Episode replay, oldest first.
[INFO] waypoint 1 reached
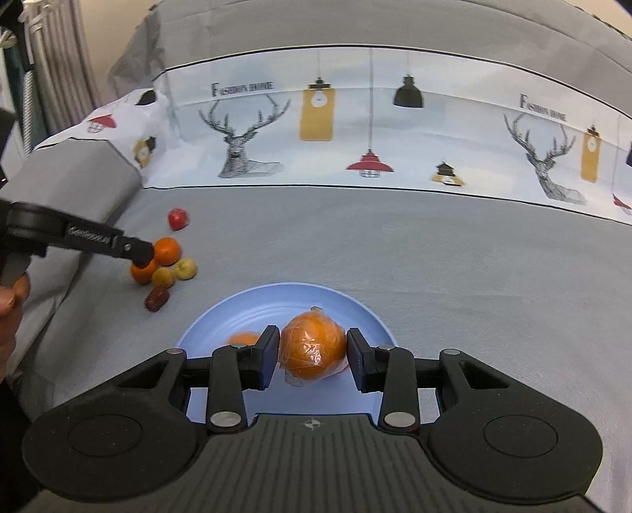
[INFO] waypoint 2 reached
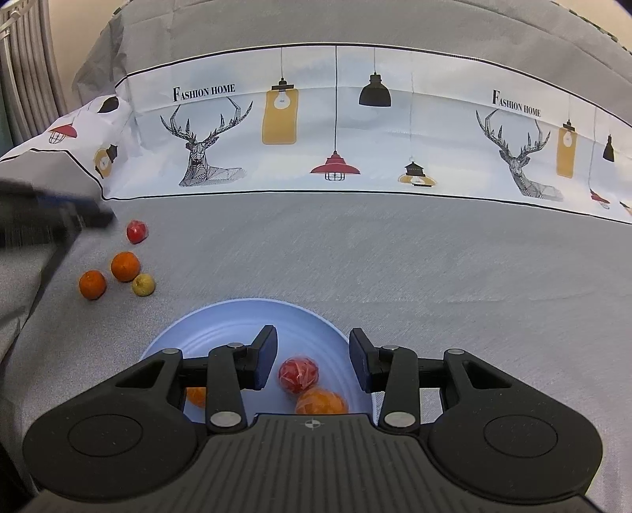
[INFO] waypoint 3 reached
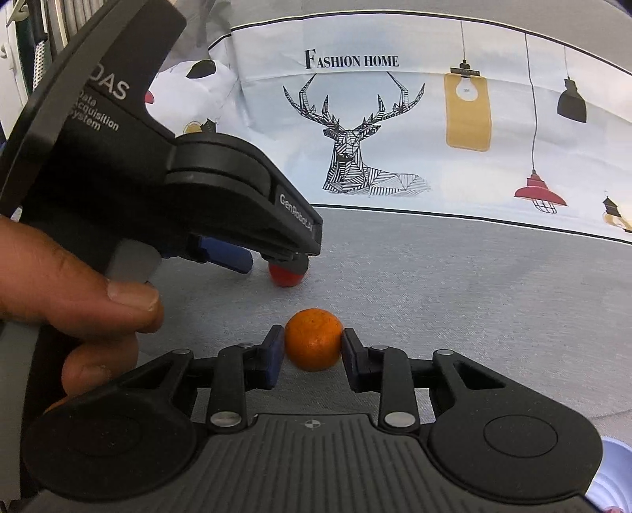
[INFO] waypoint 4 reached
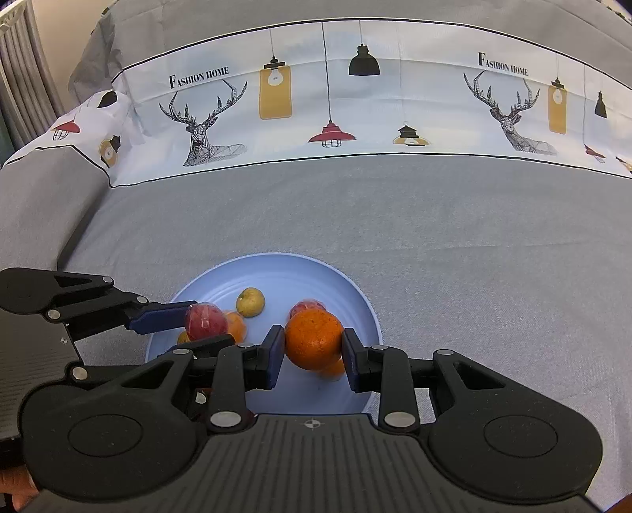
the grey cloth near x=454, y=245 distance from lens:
30.3 cm
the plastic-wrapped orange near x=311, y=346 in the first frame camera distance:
13.6 cm
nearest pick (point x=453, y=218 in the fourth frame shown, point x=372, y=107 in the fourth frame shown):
point x=453, y=218 in the fourth frame shown
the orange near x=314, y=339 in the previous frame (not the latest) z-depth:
13.2 cm
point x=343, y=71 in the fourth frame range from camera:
46.2 cm
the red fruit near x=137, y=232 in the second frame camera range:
36.6 cm
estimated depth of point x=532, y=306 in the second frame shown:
27.1 cm
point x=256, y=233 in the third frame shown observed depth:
11.8 cm
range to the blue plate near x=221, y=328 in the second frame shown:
26.7 cm
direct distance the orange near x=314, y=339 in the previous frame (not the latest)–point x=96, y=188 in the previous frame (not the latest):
10.7 cm
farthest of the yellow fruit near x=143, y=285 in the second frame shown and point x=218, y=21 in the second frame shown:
point x=218, y=21 in the second frame shown
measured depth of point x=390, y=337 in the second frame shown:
26.2 cm
